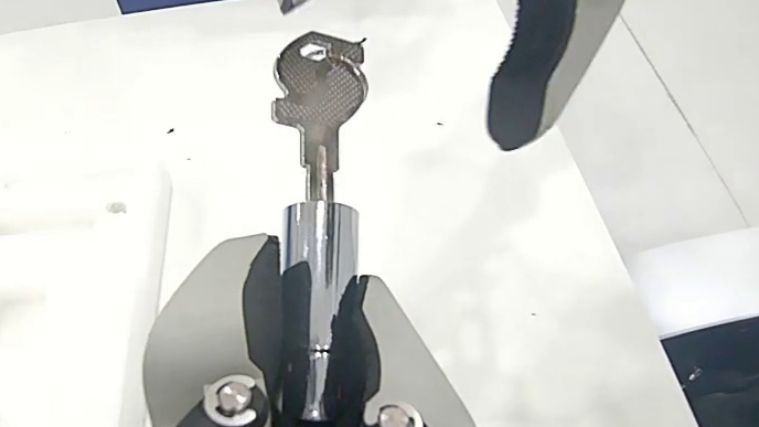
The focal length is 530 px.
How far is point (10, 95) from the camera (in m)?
0.540
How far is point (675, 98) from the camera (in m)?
1.338
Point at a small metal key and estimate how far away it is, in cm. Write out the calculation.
Position in the image: (319, 73)
Endpoints: (314, 200), (323, 34)
Apparent size = √((323 - 314)² + (200 - 34)²) = 166 px
Actual size ≈ 4.1 cm
Depth = focal length · actual size / apparent size = 530 · 4.1 / 166 = 13.1 cm
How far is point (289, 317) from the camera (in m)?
0.115
